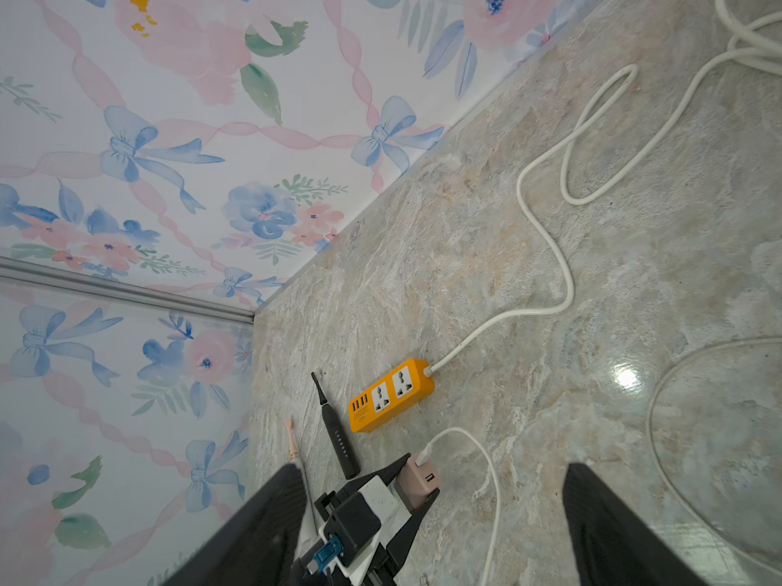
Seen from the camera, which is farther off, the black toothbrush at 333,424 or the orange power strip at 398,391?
black toothbrush
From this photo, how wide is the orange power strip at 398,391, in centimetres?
5.6
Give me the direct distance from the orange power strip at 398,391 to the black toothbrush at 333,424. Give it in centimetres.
17.9
